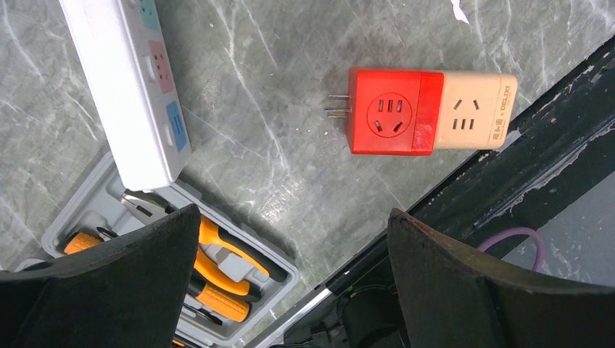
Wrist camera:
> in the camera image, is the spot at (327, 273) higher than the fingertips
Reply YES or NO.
NO
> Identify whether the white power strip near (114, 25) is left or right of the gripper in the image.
Left
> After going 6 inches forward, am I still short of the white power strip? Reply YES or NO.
NO
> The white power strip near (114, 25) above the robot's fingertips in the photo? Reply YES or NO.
YES
